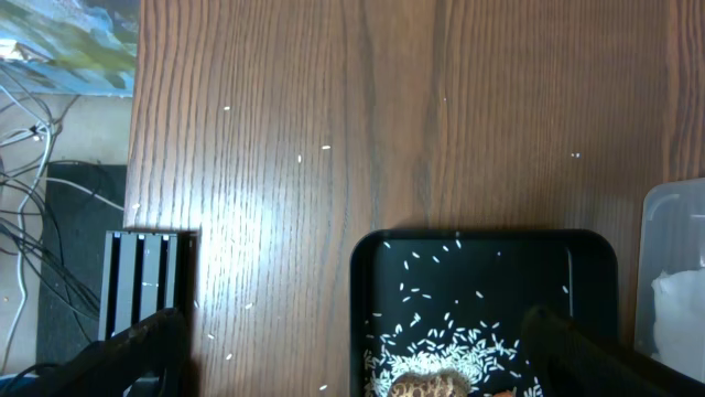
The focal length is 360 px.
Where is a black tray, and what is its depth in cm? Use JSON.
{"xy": [514, 266], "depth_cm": 28.6}
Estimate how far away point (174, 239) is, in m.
0.283
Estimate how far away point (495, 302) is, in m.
0.286
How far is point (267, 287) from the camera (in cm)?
29.6
